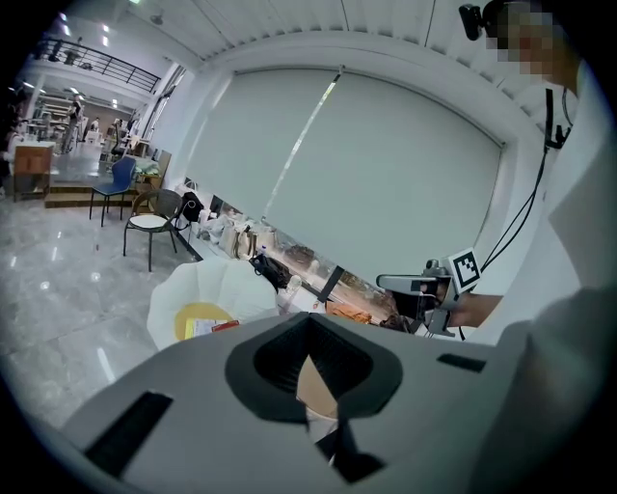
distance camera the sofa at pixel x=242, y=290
The depth is 0.892 m.

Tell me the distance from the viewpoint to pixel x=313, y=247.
That's 1.202 m.

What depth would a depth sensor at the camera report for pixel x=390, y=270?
Pixel x=390, y=270 sits about 1.029 m away.

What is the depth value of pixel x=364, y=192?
The camera is 1.044 m from pixel x=364, y=192.

